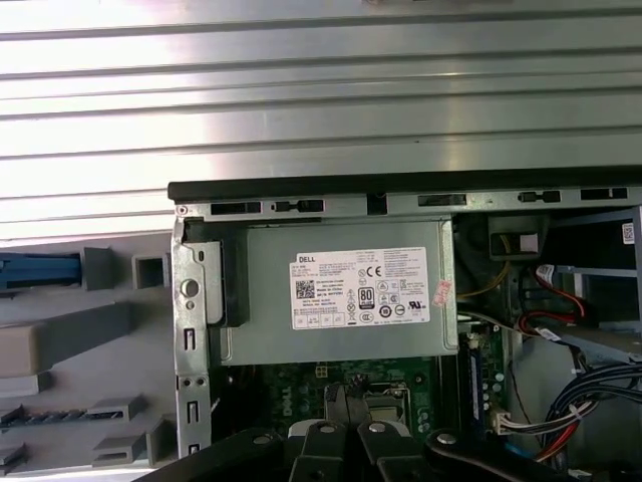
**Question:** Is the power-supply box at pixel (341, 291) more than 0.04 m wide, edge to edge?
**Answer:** Yes

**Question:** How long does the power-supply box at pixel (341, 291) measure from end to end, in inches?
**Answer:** 5 in

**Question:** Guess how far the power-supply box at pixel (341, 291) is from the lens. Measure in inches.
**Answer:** 9 in

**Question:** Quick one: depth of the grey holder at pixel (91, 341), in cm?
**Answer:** 30 cm

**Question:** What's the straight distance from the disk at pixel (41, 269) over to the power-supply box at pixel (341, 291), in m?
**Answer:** 0.23 m

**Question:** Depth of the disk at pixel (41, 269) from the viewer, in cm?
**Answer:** 29 cm

